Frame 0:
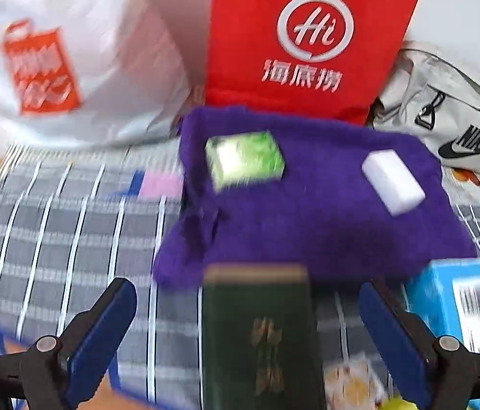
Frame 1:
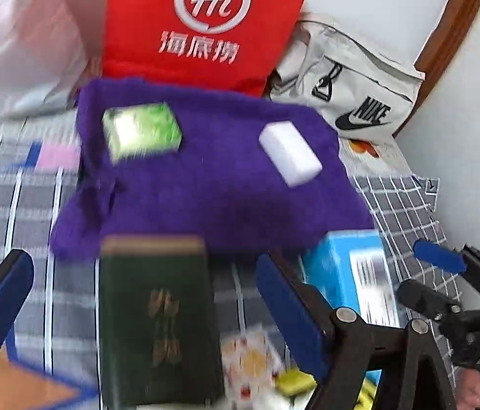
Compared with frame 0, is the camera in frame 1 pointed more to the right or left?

Right

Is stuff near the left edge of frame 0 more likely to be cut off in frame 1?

Yes

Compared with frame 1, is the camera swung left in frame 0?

Yes

